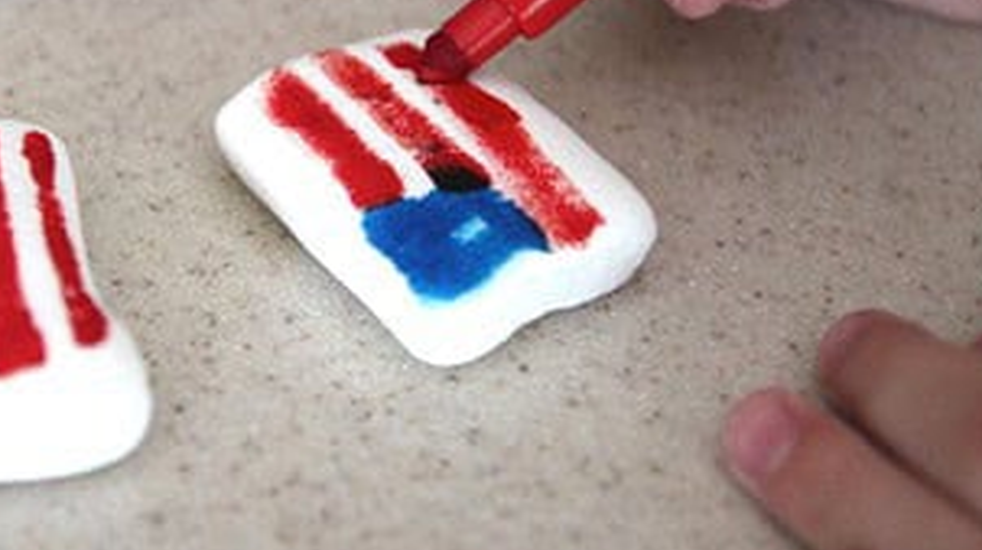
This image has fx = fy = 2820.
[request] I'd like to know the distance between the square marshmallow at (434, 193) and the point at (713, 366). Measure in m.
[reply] About 0.036m.
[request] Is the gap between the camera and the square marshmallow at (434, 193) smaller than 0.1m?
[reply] no
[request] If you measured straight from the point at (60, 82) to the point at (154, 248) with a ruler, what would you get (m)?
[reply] Just about 0.033m.
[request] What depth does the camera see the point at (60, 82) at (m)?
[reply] 0.343m from the camera.
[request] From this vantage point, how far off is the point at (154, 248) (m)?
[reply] 0.320m.
